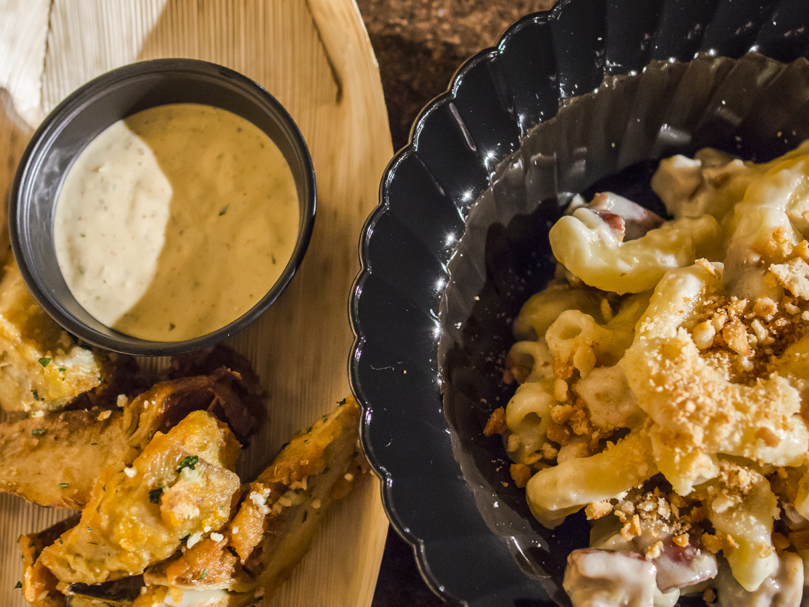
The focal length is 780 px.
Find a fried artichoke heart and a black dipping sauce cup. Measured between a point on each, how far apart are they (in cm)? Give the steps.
Fried artichoke heart: pixel (241, 570), depth ≈ 16.2 cm
Black dipping sauce cup: pixel (94, 121), depth ≈ 17.6 cm
Offset across the image ≈ 10.5 cm
Depth offset = 17.6 − 16.2 = 1.4 cm
Total distance = √(offset across the image² + depth offset²) = √(10.5² + 1.4²) = 10.6 cm
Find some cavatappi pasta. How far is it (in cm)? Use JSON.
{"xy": [735, 386], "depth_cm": 14.0}
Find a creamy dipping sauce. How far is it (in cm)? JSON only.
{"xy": [174, 220], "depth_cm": 17.6}
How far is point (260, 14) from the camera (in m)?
0.190
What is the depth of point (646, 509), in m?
0.149
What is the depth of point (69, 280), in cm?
17.5
